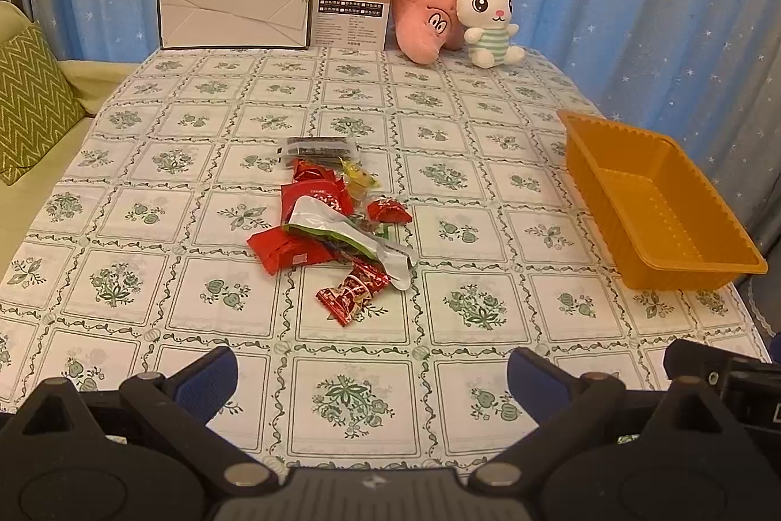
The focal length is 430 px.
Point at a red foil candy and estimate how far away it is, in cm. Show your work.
Pixel: (356, 289)
Edges: (329, 311), (377, 268)
Size in pixels = sqrt((377 - 329)**2 + (311 - 268)**2) = 64 px
Real size ~ 5.1 cm
Distance = focal length * real size / size in pixels = 430 * 5.1 / 64 = 34.3 cm
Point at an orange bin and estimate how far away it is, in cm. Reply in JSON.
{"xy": [667, 227], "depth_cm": 46.5}
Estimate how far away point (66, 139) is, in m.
1.00
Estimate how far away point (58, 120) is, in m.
0.97
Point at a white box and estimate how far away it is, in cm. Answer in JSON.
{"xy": [206, 8], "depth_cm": 61.1}
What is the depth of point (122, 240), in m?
0.35
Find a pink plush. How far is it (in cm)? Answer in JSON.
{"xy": [424, 0], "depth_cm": 66.9}
